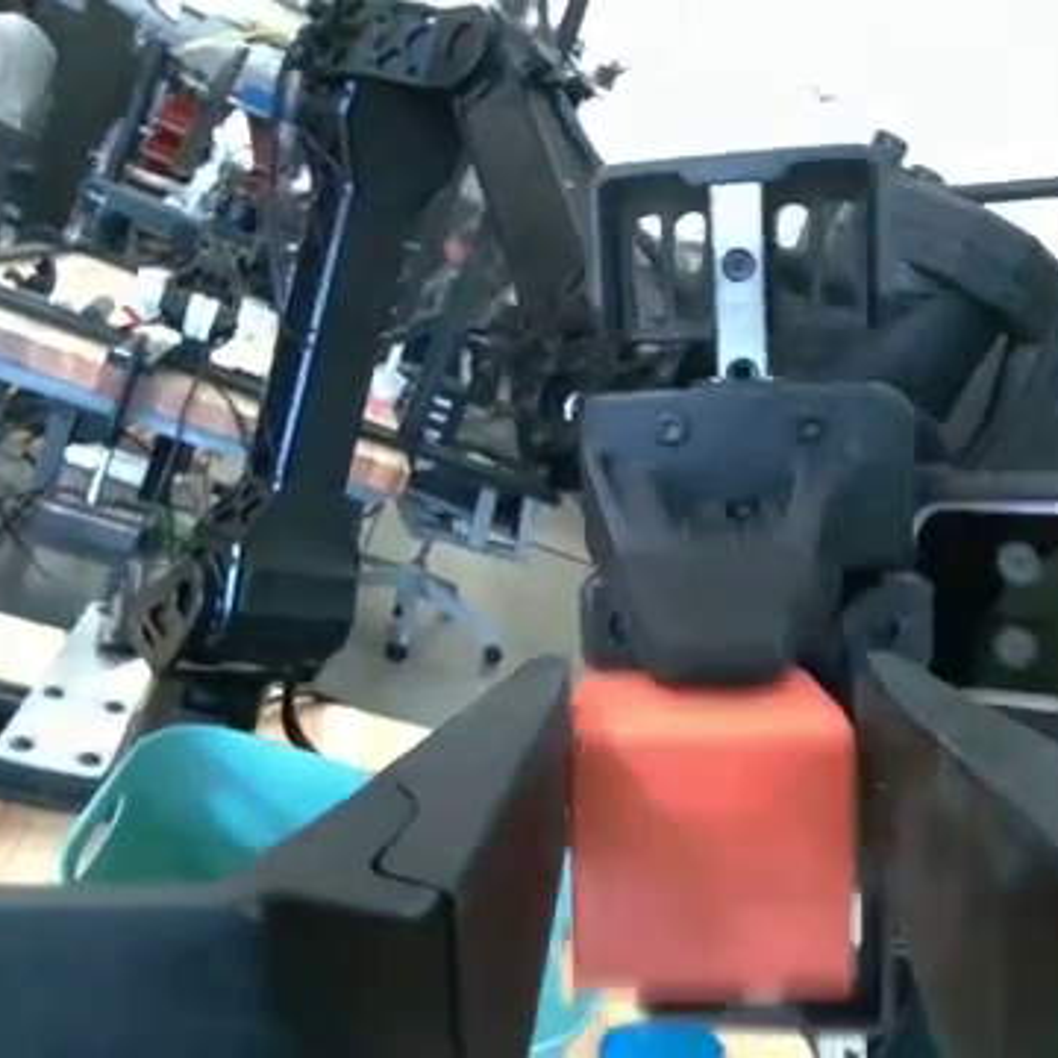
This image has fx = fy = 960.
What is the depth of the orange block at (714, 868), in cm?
9.8
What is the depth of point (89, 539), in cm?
230.4
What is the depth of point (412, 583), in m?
3.282
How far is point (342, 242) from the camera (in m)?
0.468
